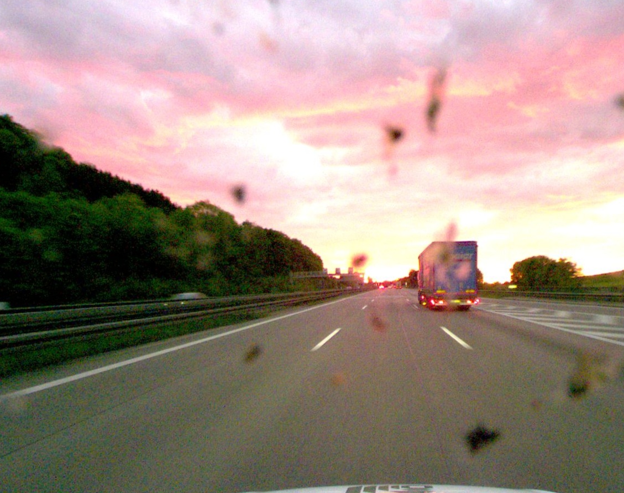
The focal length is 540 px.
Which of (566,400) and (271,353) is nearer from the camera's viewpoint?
(566,400)

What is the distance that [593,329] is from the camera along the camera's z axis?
15.7 meters

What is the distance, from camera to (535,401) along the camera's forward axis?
6.44 metres

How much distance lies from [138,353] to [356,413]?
8.58 meters

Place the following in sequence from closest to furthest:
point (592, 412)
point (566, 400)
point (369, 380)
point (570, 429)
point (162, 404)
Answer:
1. point (570, 429)
2. point (592, 412)
3. point (566, 400)
4. point (162, 404)
5. point (369, 380)

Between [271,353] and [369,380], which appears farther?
[271,353]

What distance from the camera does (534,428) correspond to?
5.17 meters

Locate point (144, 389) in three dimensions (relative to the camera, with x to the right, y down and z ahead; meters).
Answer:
(-2.50, 2.19, 8.52)

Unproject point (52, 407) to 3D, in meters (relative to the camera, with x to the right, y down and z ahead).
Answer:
(-3.37, 2.13, 7.49)

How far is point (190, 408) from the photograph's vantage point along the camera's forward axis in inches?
270

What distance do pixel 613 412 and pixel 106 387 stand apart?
7.31 metres

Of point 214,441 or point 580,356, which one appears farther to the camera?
point 580,356

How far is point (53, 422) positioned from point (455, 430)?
4.63 meters

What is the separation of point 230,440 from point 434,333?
1186 cm

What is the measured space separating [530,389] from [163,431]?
479cm

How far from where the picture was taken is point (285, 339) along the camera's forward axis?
15.6 meters

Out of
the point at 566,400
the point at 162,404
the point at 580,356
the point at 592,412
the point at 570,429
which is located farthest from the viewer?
the point at 580,356

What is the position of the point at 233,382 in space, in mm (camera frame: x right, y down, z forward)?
(-1202, 2166, 8713)

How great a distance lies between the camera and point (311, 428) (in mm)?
5845

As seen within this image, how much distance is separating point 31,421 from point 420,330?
12827mm

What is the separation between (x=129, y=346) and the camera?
51.1 ft

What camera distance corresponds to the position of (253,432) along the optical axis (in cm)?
560

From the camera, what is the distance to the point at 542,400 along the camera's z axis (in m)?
6.35
